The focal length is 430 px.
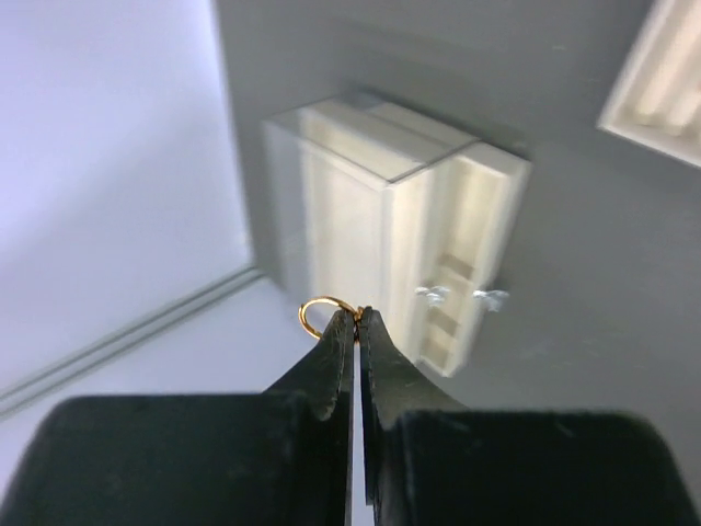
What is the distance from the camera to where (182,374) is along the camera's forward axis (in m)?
0.662

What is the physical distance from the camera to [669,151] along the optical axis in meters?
0.205

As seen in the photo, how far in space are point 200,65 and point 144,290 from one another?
35.9 cm

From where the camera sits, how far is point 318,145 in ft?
1.160

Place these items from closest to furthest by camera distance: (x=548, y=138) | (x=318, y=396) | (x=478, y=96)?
1. (x=318, y=396)
2. (x=548, y=138)
3. (x=478, y=96)

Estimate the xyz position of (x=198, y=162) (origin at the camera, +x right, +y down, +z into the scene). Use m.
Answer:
(-0.234, -0.150, 0.634)

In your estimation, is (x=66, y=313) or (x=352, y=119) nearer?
(x=352, y=119)

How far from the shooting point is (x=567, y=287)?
1.029ft

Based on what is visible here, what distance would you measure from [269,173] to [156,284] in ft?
0.935

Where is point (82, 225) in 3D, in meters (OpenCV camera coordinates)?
(-0.365, -0.051, 0.566)

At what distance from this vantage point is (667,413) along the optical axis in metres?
0.298

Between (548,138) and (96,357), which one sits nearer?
(548,138)

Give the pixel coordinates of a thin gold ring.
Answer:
(323, 313)

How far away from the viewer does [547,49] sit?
25.1 cm

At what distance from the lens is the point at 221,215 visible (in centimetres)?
71.3

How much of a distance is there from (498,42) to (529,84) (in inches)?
1.34

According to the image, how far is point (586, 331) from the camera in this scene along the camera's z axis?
31.8 centimetres

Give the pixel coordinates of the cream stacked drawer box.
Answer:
[383, 230]

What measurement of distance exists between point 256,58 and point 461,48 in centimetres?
27.9
